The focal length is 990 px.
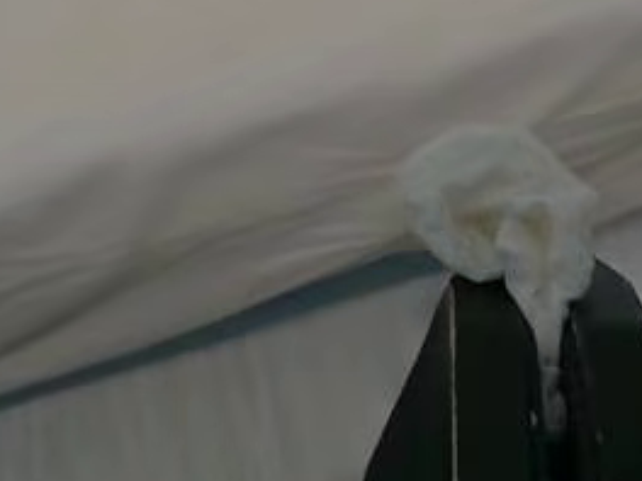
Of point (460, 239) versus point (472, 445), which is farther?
point (460, 239)

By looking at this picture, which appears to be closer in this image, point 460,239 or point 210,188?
point 460,239

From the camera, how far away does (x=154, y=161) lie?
307 millimetres

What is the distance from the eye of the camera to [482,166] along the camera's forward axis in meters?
0.107

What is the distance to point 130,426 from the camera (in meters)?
0.733

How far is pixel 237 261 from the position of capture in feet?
1.198

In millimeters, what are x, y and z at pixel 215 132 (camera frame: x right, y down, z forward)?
(-31, -33, 301)

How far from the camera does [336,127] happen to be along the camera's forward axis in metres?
0.304

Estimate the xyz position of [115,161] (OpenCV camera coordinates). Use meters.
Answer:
(-0.061, -0.025, 0.306)

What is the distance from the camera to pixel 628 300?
0.091m

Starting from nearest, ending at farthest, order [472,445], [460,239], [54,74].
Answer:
1. [472,445]
2. [460,239]
3. [54,74]

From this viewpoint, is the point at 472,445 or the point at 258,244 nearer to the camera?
the point at 472,445

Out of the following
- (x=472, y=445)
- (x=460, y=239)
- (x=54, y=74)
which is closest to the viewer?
(x=472, y=445)

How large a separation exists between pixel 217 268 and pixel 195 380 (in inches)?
14.78

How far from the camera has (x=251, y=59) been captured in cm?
29.2

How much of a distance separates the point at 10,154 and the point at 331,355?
0.436 meters

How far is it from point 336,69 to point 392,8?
0.024m

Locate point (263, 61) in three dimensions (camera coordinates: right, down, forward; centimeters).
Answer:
(-1.7, -5.3, 29.2)

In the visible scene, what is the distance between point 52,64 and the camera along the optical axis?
0.997 feet

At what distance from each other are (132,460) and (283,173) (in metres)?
0.461

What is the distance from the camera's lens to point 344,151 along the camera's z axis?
31.3 centimetres

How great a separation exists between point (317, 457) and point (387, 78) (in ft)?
1.521

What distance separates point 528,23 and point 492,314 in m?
0.204
